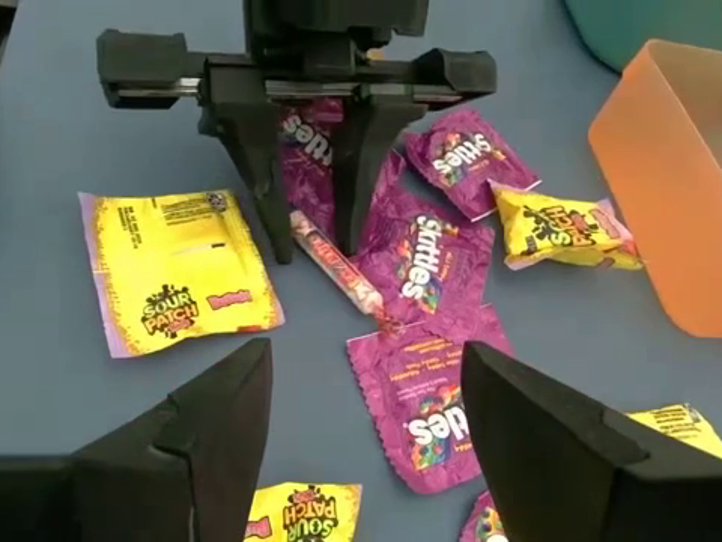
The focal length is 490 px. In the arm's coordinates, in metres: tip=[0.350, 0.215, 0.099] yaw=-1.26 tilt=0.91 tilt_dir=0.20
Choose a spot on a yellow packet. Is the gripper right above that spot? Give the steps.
Yellow packet: pixel (184, 286)
Going straight down, the gripper lands at: (314, 452)
Error right in the picture ~ -0.060 m
Error up in the picture ~ 0.063 m
Picture right, in the arm's axes = (cos(yaw), sin(yaw)) = (cos(-1.26), sin(-1.26)) = (0.306, -0.952)
Picture up, in the arm's axes = (-sin(yaw), cos(yaw)) = (0.952, 0.306)
Move = error right * picture right + error up * picture up = -0.060 * (0.306, -0.952) + 0.063 * (0.952, 0.306) = (0.042, 0.076) m
New position = tip + move = (0.350, 0.215) + (0.042, 0.076) = (0.392, 0.291) m
Length of the move = sqrt(0.042**2 + 0.076**2) = 0.087 m
Lined up (within 0.02 m)? 0.087 >= 0.02, so no
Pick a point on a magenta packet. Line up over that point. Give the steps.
Magenta packet: pixel (405, 362)
Going straight down, the gripper lands at: (314, 452)
Error right in the picture ~ 0.043 m
Error up in the picture ~ 0.041 m
Picture right, in the arm's axes = (cos(yaw), sin(yaw)) = (cos(-1.26), sin(-1.26)) = (0.306, -0.952)
Picture up, in the arm's axes = (-sin(yaw), cos(yaw)) = (0.952, 0.306)
Move = error right * picture right + error up * picture up = 0.043 * (0.306, -0.952) + 0.041 * (0.952, 0.306) = (0.052, -0.028) m
New position = tip + move = (0.350, 0.215) + (0.052, -0.028) = (0.402, 0.187) m
Length of the move = sqrt(0.052**2 + (-0.028)**2) = 0.059 m
Lined up before moving (within 0.02 m)? 0.059 >= 0.02, so no
